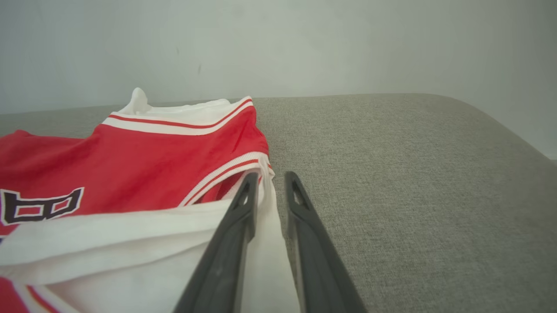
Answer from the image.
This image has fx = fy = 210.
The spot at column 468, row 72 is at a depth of 430 mm.
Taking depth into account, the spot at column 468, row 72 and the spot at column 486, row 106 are 112 mm apart.
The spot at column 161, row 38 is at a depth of 388 mm.
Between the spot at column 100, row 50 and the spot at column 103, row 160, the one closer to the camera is the spot at column 103, row 160.
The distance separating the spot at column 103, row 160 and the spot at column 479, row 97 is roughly 672 mm.
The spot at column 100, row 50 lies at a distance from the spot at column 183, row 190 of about 437 mm.
